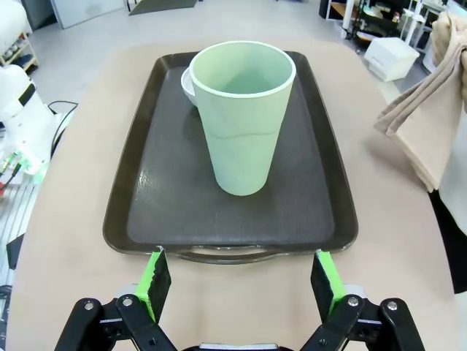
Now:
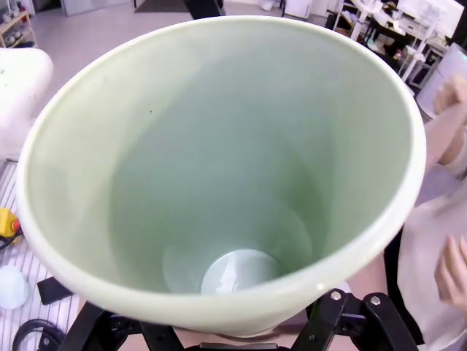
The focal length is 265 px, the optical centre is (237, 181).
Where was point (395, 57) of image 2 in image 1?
[394, 20]
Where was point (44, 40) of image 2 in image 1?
[42, 53]
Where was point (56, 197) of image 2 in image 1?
out of view
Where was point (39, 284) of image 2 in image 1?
[8, 245]
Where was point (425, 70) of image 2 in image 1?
[426, 34]
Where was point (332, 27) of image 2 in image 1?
[327, 3]
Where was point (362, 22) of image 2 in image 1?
out of view
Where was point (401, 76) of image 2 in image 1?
[403, 40]
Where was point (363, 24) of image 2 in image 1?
out of view
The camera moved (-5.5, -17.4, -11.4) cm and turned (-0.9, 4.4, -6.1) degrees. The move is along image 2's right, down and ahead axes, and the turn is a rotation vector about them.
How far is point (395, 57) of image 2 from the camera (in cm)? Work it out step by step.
Same point in image 1: (394, 20)
Lens distortion: too large to triangulate
Depth ≈ 202.0 cm
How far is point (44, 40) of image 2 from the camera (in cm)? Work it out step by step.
Same point in image 1: (42, 53)
Lens distortion: too large to triangulate
Depth ≈ 239.4 cm
